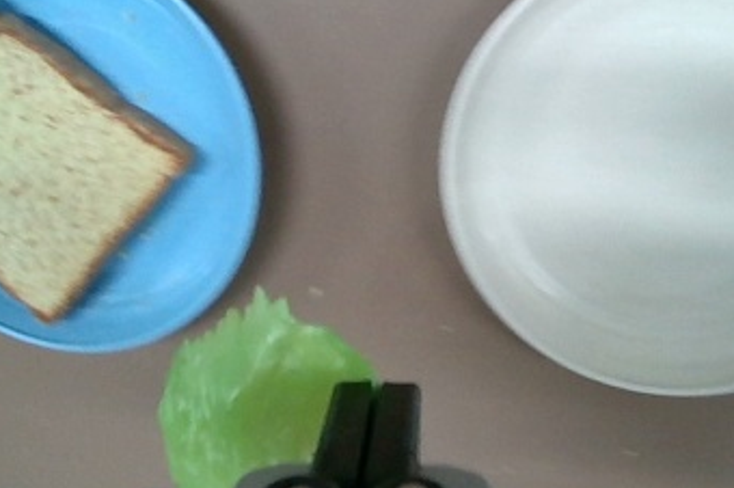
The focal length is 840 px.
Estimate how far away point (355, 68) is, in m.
0.380
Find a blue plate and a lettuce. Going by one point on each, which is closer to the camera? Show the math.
Blue plate: pixel (206, 204), depth ≈ 39.0 cm
Lettuce: pixel (247, 389), depth ≈ 17.6 cm
Comparison: 17.6 < 39.0
Closer: lettuce
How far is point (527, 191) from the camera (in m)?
0.373
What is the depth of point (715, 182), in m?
0.363
